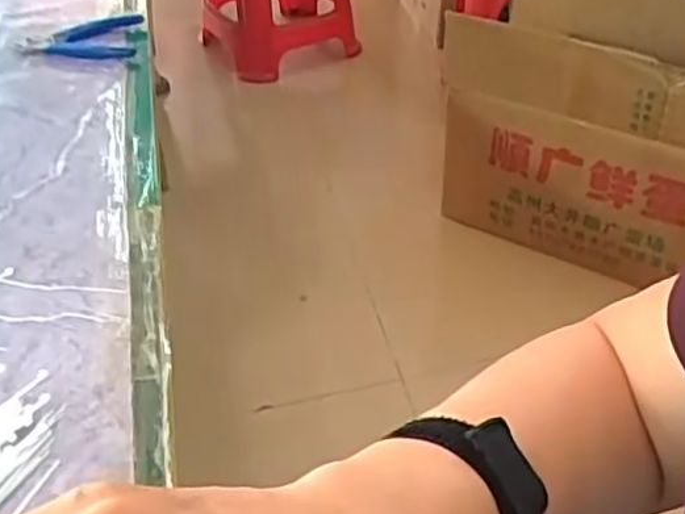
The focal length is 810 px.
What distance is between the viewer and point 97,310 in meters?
0.51

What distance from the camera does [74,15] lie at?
2.739 feet

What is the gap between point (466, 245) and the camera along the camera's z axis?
1.76m

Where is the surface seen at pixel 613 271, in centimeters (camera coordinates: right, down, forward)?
(55.1, 3.0, 160.9)

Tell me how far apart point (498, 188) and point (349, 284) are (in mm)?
562

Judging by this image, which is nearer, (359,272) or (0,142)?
(0,142)

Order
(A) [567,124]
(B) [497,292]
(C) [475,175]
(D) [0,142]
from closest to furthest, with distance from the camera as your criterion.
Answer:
(D) [0,142], (A) [567,124], (C) [475,175], (B) [497,292]

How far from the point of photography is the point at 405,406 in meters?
1.42

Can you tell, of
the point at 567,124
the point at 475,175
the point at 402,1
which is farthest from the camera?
the point at 402,1

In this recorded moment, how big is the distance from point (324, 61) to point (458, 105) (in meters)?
0.91

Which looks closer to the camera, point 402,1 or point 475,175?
point 475,175

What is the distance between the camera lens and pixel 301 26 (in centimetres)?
216.6

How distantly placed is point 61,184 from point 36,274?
97 millimetres

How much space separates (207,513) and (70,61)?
65.4cm

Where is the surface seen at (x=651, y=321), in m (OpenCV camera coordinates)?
(0.133, 0.028, 0.340)

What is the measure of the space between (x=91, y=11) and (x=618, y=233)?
1.04m

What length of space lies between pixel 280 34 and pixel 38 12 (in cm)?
134.5

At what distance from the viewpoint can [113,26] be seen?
811mm

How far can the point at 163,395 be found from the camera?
0.46 meters

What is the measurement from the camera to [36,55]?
30.52 inches

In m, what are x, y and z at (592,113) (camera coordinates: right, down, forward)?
(0.438, -0.251, 1.378)

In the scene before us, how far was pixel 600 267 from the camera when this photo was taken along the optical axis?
5.321 ft

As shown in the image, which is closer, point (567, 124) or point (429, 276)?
point (567, 124)
